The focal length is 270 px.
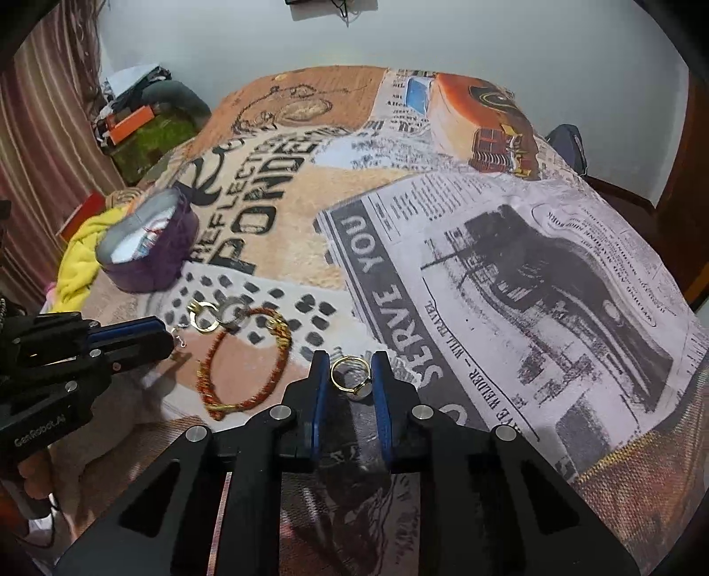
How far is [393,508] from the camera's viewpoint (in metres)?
0.08

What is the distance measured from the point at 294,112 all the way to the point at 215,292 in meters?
0.52

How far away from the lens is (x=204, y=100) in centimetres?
122.9

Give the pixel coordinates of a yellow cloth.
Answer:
(84, 248)

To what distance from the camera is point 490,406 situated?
0.303 feet

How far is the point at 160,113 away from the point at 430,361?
180.6 cm

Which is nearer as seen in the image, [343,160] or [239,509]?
[239,509]

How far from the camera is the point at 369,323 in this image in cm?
15.1

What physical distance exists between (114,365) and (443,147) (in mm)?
423

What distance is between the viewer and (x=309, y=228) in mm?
186

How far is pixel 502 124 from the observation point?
0.39 m

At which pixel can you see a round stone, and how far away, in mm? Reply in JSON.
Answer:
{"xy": [352, 377], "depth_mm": 134}

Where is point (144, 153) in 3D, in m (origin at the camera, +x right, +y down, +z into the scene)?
(-1.161, -0.805, 1.102)

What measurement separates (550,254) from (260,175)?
9.31 inches

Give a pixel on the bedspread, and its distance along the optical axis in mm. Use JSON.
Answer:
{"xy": [488, 266], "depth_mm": 155}

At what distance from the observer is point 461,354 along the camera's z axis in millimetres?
123

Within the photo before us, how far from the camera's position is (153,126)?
1.06 meters

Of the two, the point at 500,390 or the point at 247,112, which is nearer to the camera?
the point at 500,390

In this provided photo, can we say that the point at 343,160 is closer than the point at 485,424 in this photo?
No

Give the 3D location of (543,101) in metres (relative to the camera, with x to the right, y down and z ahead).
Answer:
(0.985, -0.956, 0.830)
